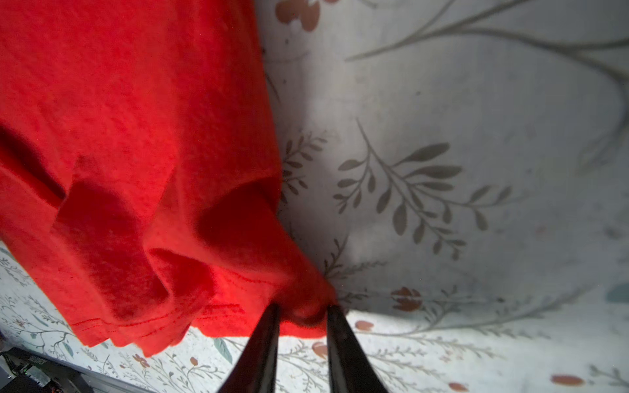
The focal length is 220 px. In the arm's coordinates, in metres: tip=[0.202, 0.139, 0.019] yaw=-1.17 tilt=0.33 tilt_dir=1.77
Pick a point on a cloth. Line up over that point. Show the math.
Cloth: at (141, 176)
Where the gripper would land: (301, 317)
Offset right in the image ~ -0.071 m
Offset up in the image ~ 0.053 m
Image right, in the arm's axes = (cos(yaw), sin(yaw)) = (cos(-1.17), sin(-1.17)) = (0.390, -0.921)
Image up, in the arm's axes = (-sin(yaw), cos(yaw)) = (0.921, 0.390)
Move = offset right * image right + offset up * image up = -0.071 * (0.390, -0.921) + 0.053 * (0.921, 0.390) = (0.021, 0.086) m
New position = tip + move = (0.202, 0.139) + (0.021, 0.086) = (0.223, 0.225) m
Distance to move = sqrt(0.021**2 + 0.086**2) = 0.089 m
Lined up before the move (within 0.02 m)? 0.089 >= 0.02, so no
